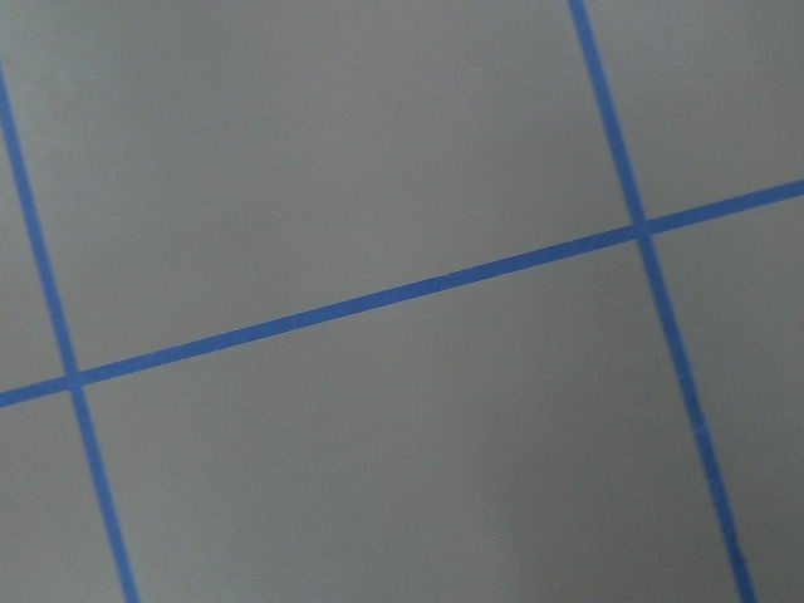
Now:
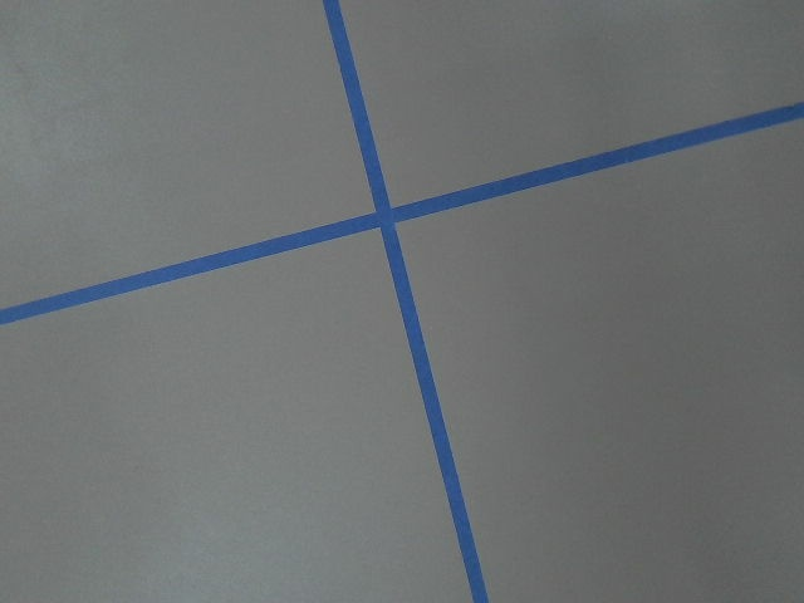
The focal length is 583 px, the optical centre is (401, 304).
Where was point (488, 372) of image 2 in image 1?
[173, 527]
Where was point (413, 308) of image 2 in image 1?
[103, 465]
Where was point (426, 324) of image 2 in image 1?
[115, 481]
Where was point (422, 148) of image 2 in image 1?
[110, 315]
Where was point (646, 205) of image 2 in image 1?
[317, 367]
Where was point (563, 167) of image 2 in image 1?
[240, 332]
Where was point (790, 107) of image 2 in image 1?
[449, 275]
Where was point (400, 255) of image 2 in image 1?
[90, 415]
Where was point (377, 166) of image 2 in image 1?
[69, 331]
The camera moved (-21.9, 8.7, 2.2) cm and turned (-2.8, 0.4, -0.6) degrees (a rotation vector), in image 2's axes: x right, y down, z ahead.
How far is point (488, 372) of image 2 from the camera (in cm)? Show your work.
In image 1: (173, 527)
Lens distortion: small
Without the rotation = (173, 527) rotated by (2.8, -0.4, 0.6) degrees = (170, 493)
Disparity in x = 170 - 488 = -318 px
Pixels from centre = 170 - 401 = -231 px
Depth = (focal length * move right - pixels from centre * move ahead) / disparity = (583 * (-21.9) - (-231) * 2.2) / (-318) = (-12767.7 - (-508.2)) / (-318) = -12259.5 / (-318) = 38.6 cm
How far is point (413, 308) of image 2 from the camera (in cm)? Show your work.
In image 1: (103, 465)
Lens distortion: small
Without the rotation = (103, 465) rotated by (2.8, -0.4, 0.6) degrees = (100, 432)
Disparity in x = 100 - 413 = -313 px
Pixels from centre = 100 - 401 = -301 px
Depth = (focal length * move right - pixels from centre * move ahead) / disparity = (583 * (-21.9) - (-301) * 2.2) / (-313) = (-12767.7 - (-662.2)) / (-313) = -12105.5 / (-313) = 38.7 cm
